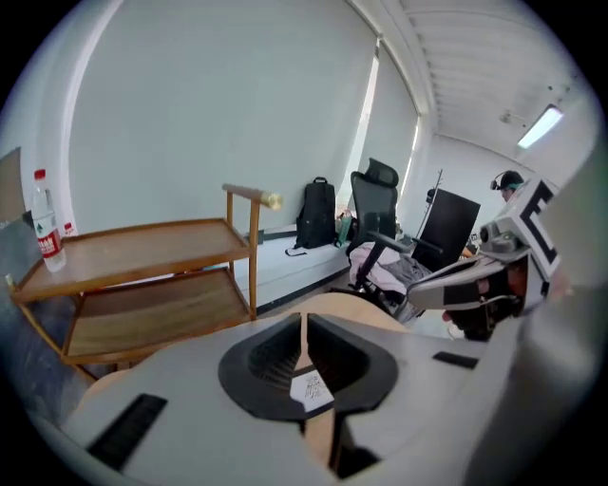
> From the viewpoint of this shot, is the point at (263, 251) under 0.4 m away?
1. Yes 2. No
2
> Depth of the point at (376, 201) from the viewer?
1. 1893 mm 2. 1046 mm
2
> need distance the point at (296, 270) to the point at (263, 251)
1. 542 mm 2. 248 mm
2
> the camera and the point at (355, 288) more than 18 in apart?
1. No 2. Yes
2
